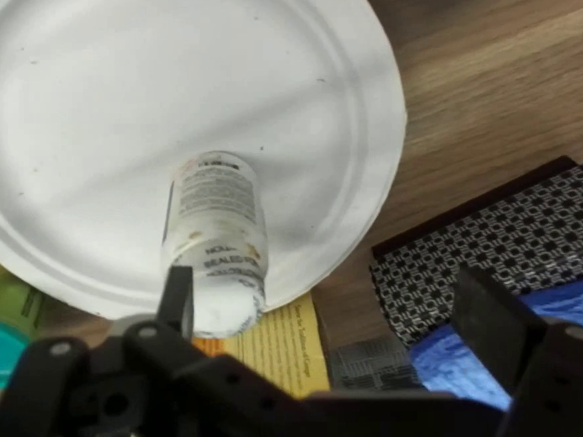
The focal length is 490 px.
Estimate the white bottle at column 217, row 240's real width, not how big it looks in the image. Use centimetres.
I'd say 4.3 cm.
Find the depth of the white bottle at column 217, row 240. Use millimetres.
Maybe 188 mm.
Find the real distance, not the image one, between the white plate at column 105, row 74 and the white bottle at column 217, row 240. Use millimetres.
I'd say 93 mm.
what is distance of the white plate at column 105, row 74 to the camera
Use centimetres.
It's 21.7 cm away.
